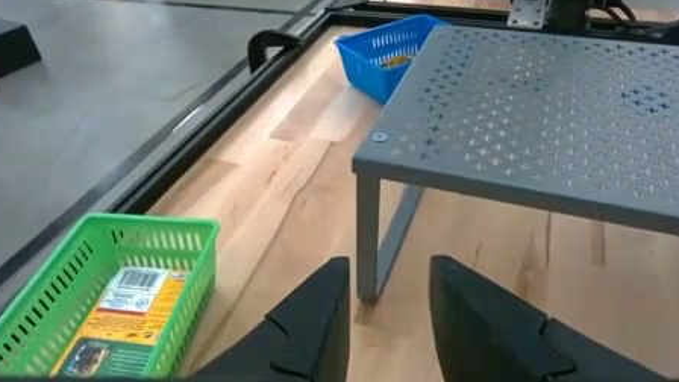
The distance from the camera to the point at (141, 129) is 2246 millimetres.
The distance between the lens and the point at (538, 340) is 68 millimetres.
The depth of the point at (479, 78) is 351 millimetres.
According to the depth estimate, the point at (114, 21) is 3307 millimetres from the camera.
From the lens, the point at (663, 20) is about 718 millimetres away.
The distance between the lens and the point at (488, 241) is 412 millimetres.
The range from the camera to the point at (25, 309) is 314 millimetres.
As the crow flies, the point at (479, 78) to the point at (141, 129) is 2154 millimetres.
